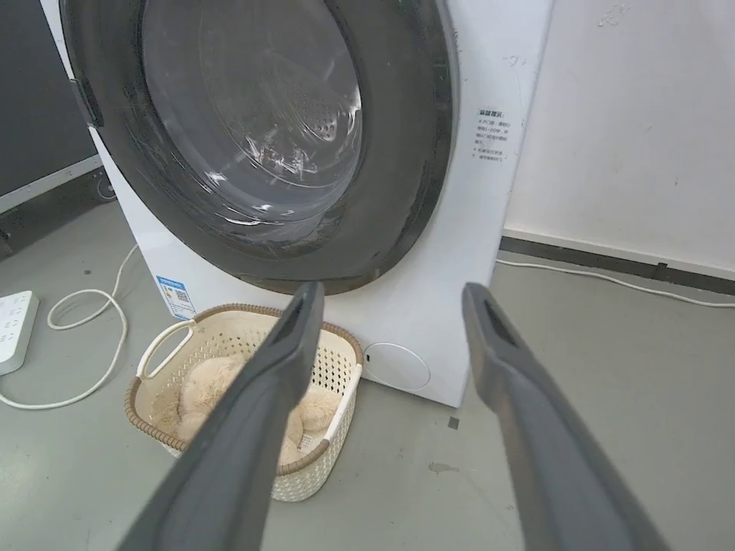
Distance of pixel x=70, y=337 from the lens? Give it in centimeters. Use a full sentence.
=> The z-distance from the camera to pixel x=70, y=337 is 81.3 cm.
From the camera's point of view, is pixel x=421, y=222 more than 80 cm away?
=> nope
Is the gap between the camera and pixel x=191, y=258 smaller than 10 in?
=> nope
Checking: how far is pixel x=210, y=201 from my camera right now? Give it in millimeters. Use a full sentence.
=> Looking through the camera, pixel x=210, y=201 is about 534 mm away.
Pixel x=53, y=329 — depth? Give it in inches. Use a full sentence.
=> Looking through the camera, pixel x=53, y=329 is about 32.9 in away.
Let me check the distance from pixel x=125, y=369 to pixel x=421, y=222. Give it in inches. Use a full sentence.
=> The real-world distance between pixel x=125, y=369 and pixel x=421, y=222 is approximately 26.5 in.
